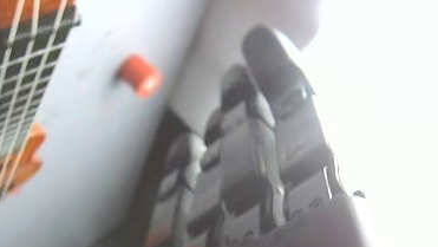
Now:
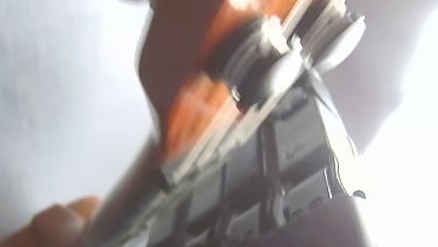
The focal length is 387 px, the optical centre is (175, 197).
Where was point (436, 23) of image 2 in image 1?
out of view
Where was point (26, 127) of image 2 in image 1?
out of view
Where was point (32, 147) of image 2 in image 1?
out of view
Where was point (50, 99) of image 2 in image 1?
out of view
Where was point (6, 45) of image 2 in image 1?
out of view
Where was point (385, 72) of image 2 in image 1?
out of view
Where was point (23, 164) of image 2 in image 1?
out of view
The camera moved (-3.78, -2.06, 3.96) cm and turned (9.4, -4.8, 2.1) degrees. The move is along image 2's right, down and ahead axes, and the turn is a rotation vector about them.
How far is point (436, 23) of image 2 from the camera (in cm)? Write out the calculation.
Same point in image 1: out of view, so can't triangulate
Estimated depth ≈ 30.2 cm
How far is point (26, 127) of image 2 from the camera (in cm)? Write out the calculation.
Same point in image 1: out of view, so can't triangulate
Estimated depth ≈ 20.7 cm
